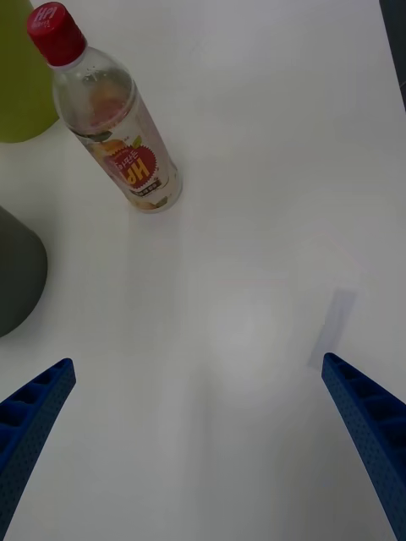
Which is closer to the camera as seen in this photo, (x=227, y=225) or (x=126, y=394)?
(x=126, y=394)

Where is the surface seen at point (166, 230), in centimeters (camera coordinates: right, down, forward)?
(-4.1, -4.9, 38.4)

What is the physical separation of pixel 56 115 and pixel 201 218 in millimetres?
278

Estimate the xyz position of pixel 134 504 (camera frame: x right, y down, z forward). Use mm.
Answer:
(-64, 219, 311)

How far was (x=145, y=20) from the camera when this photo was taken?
1.627 ft

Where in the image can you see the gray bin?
(18, 270)

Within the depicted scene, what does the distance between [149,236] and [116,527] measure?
0.293 m

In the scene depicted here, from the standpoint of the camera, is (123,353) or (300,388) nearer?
(300,388)

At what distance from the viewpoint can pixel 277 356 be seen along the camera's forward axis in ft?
1.050

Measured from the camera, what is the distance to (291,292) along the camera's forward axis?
0.334 meters

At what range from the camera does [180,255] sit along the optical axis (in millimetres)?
371

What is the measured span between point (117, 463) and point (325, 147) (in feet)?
1.312

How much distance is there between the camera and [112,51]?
0.490 m

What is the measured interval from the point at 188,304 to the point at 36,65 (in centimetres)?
35.6

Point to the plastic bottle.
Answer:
[112,119]

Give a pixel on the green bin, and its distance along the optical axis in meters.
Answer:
[19, 81], 0.405 meters

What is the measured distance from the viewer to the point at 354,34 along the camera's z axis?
409 millimetres

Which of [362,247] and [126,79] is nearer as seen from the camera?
[126,79]

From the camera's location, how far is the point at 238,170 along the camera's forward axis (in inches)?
15.26

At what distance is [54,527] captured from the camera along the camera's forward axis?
0.321 m
